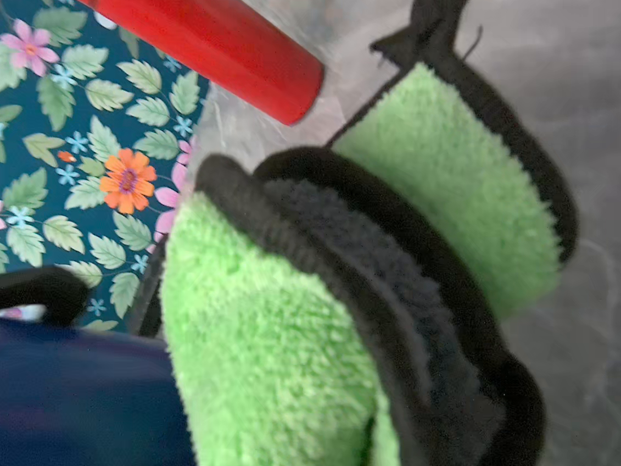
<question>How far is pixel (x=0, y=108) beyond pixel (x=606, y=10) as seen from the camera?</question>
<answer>0.299 m</answer>
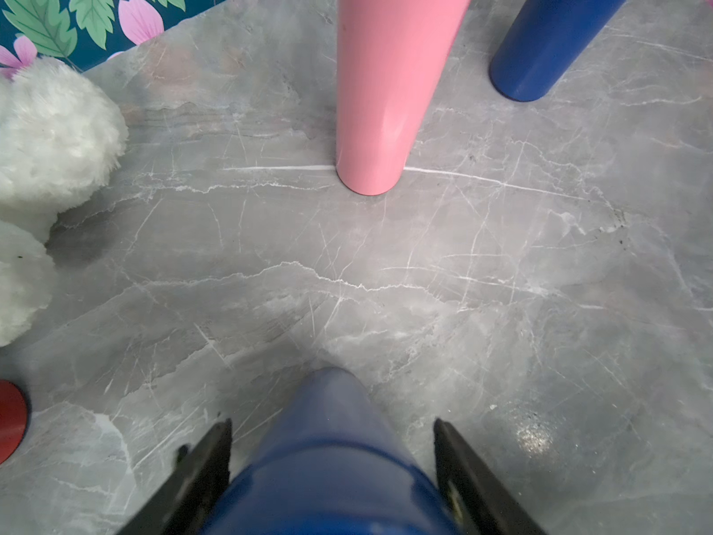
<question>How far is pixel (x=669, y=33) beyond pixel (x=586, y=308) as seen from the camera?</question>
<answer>0.063 m</answer>
